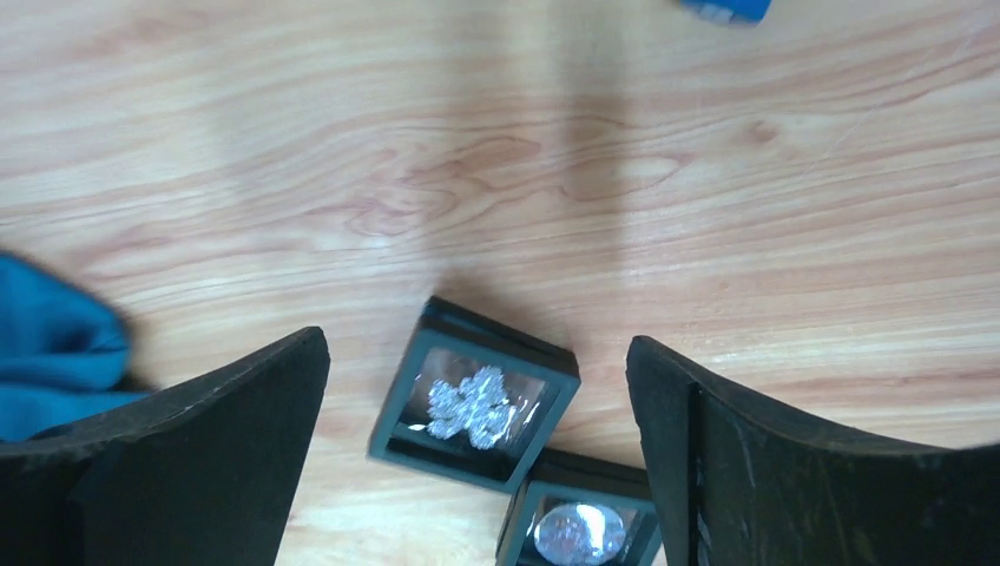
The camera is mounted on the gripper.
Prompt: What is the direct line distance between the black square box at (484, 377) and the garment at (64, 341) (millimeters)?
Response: 192 millimeters.

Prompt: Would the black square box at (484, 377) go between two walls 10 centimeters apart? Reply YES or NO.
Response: YES.

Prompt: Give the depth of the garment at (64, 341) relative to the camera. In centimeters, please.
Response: 22.7 centimeters.

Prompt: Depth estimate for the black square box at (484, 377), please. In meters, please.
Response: 0.211 meters.

